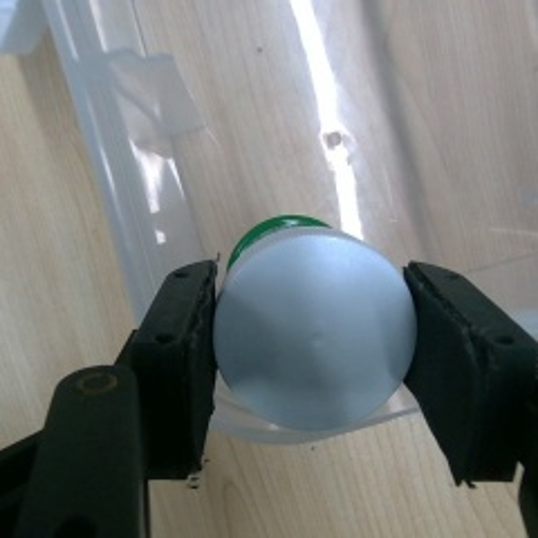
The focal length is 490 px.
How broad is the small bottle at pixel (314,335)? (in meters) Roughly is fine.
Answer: It measures about 0.04 meters.
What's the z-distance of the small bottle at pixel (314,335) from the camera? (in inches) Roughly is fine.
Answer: Its depth is about 4 inches.
